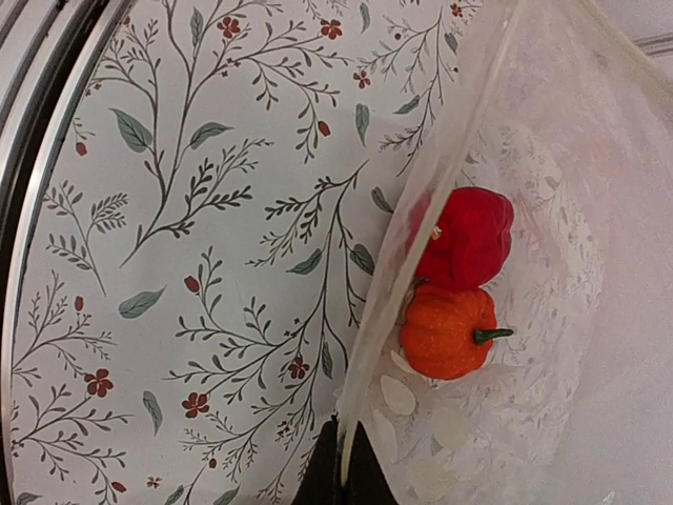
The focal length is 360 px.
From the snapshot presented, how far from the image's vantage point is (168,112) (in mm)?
184

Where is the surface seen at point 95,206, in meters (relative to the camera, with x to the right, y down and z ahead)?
(-0.136, -0.024, 0.168)

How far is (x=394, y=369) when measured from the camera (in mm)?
264

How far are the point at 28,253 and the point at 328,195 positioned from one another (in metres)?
0.194

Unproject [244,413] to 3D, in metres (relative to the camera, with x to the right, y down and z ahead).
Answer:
(-0.062, 0.109, 0.216)

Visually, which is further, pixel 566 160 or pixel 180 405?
pixel 566 160

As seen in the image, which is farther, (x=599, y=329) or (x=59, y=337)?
(x=599, y=329)

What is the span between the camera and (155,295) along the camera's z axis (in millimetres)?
187

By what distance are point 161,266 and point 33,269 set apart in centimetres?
8.0

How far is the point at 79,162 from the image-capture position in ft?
0.528

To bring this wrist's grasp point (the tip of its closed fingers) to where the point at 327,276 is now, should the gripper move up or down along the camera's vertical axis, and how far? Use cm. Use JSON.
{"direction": "up", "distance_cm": 3.5}

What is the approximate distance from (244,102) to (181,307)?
13.1 centimetres

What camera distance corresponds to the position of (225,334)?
0.686 ft

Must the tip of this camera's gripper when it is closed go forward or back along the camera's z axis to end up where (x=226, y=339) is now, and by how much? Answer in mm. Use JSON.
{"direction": "forward", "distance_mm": 116}

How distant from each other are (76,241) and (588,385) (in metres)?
0.504

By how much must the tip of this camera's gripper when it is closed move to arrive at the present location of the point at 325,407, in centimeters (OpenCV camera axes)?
(-1.1, 6.4, 15.2)

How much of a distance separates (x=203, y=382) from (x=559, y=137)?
0.407 m

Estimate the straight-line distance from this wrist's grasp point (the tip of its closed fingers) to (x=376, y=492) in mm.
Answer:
35

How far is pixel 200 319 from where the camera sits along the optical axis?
201 millimetres

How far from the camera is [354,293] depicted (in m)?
0.253

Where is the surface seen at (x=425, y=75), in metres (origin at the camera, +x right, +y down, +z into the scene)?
(0.075, -0.150, 0.278)

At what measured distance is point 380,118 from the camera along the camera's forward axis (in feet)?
0.840

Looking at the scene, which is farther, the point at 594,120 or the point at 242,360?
the point at 594,120

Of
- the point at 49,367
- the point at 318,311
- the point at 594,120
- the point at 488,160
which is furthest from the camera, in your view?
the point at 594,120

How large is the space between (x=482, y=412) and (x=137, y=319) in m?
0.296

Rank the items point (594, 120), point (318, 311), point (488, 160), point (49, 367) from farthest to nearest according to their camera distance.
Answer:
point (594, 120) → point (488, 160) → point (318, 311) → point (49, 367)

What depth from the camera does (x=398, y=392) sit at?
0.873 ft
